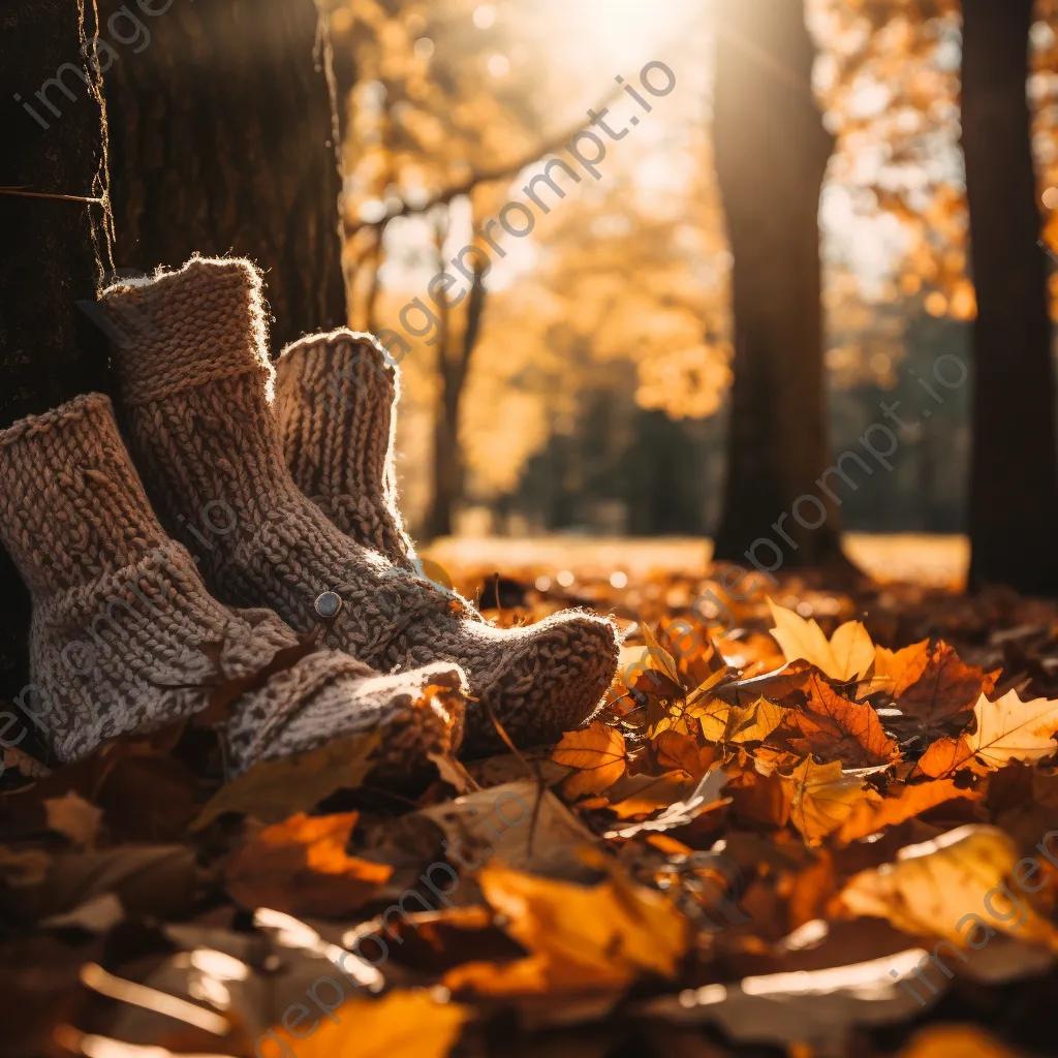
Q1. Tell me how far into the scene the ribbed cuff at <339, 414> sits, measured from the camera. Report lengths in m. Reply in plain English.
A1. The camera sees the ribbed cuff at <339, 414> at a depth of 1.099 m.

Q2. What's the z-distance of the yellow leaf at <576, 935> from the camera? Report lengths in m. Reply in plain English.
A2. The distance between the lens and the yellow leaf at <576, 935> is 0.677 m.

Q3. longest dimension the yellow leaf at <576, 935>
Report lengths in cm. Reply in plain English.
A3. The length of the yellow leaf at <576, 935> is about 10.3 cm.

